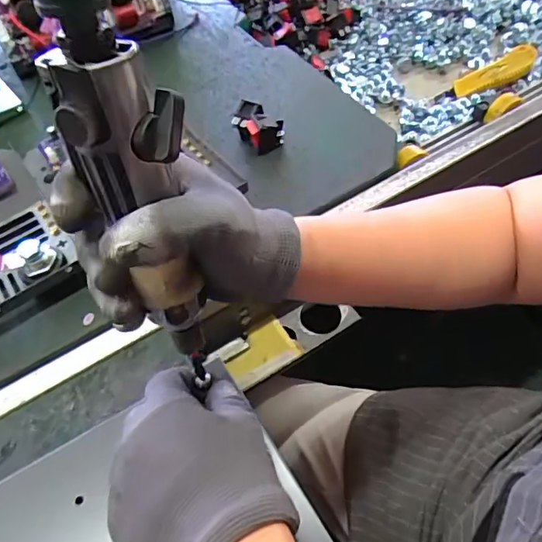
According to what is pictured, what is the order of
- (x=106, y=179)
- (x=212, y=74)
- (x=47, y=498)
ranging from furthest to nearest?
1. (x=212, y=74)
2. (x=47, y=498)
3. (x=106, y=179)

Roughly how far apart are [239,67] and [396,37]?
285 millimetres

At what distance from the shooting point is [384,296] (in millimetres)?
333

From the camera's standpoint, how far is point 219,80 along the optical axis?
0.589 m

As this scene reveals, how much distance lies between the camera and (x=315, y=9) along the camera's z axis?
74.7 cm

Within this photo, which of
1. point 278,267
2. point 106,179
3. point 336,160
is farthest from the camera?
point 336,160

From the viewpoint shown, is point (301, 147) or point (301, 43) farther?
point (301, 43)

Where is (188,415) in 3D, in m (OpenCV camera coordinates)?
(-0.044, 0.076, 0.268)

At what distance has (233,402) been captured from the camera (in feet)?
1.006

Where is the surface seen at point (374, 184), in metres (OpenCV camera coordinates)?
(0.099, -0.084, 0.474)

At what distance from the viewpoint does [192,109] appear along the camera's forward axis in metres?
0.527

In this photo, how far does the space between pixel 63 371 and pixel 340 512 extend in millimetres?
289

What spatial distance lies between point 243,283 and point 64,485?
182 mm

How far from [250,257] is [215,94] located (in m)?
0.384

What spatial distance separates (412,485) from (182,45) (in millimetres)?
567

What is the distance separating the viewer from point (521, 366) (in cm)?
114.4

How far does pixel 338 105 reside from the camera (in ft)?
1.816

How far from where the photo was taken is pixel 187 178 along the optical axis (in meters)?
0.246

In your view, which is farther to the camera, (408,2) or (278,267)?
(408,2)

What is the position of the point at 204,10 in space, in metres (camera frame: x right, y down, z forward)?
(-0.091, -0.358, 0.675)

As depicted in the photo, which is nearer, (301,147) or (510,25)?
(301,147)

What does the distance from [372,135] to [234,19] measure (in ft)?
0.950

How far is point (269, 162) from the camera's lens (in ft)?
1.641
